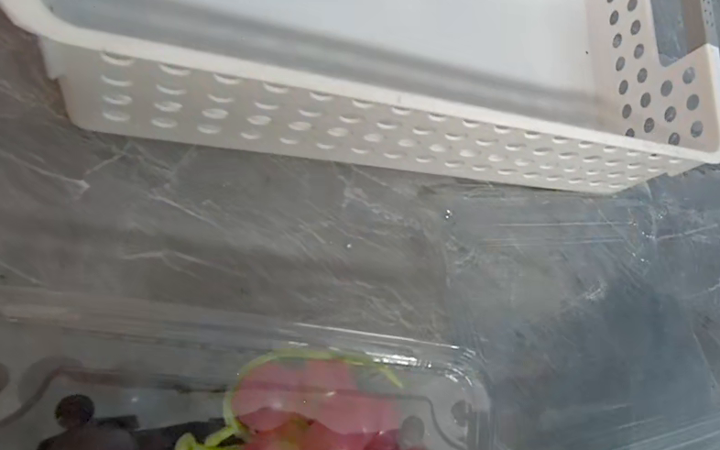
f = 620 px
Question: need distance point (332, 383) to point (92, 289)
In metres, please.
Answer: Around 0.102m.

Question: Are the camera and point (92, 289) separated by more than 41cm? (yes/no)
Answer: No.

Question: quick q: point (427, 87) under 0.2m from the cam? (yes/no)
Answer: No.

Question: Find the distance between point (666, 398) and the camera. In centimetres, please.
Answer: Around 32.5cm.

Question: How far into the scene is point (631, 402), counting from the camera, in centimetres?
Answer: Around 31.6cm.

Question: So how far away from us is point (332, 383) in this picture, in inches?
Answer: Around 8.1in.

